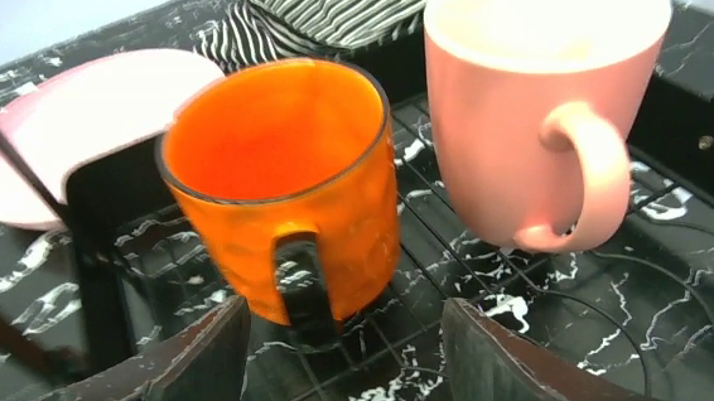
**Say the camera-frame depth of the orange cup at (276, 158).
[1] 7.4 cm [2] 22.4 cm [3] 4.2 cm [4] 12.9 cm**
2

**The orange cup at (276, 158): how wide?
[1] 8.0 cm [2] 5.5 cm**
1

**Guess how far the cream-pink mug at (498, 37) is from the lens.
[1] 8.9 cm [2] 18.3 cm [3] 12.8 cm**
2

